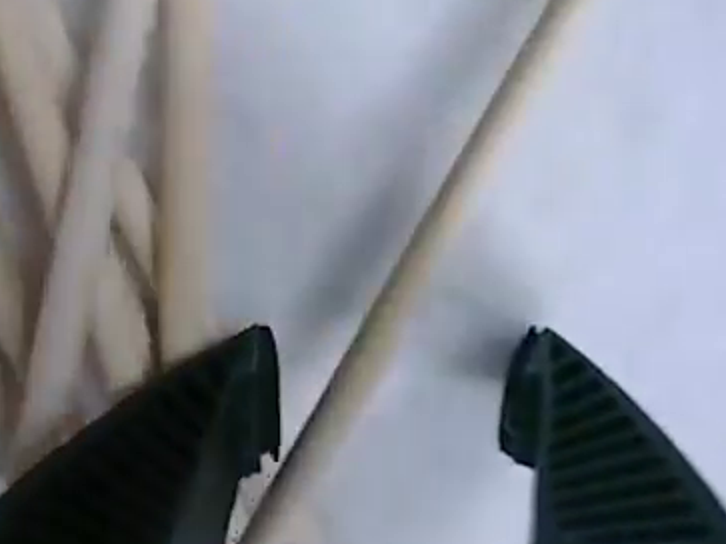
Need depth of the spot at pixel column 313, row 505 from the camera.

14.5 cm

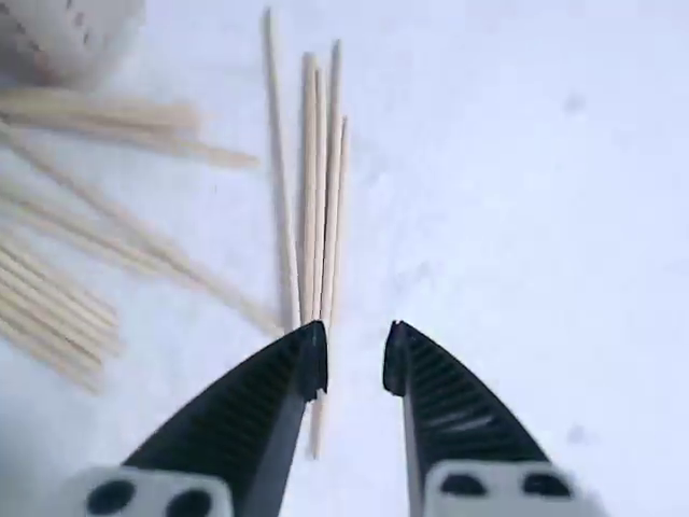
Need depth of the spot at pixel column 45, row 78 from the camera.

22.4 cm

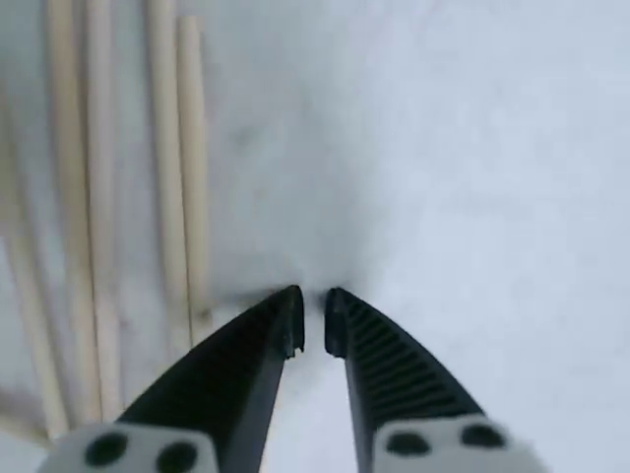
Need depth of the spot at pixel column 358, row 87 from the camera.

11.5 cm

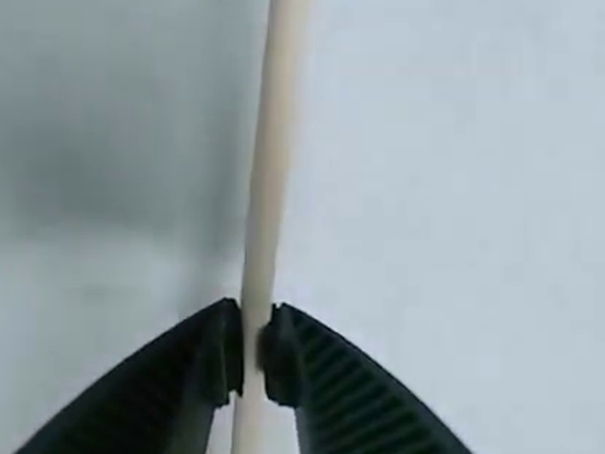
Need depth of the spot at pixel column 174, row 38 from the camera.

13.2 cm

